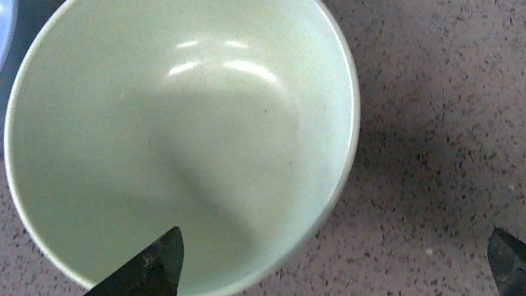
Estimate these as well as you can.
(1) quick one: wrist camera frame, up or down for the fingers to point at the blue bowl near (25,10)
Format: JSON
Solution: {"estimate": "up"}
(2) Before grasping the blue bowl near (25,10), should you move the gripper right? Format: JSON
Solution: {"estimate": false}
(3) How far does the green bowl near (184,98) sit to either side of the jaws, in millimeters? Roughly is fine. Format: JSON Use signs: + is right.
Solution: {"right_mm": -67}
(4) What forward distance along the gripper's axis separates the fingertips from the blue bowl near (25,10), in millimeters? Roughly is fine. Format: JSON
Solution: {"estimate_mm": 94}
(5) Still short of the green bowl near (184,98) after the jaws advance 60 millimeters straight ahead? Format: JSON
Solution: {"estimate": true}
